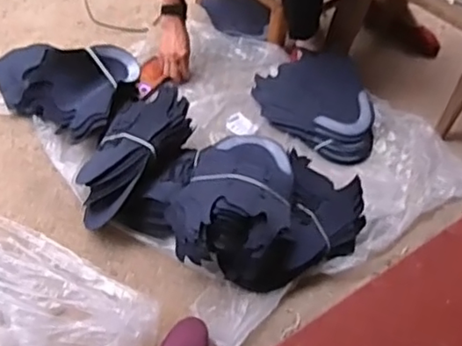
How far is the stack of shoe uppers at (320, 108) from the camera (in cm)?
136.9
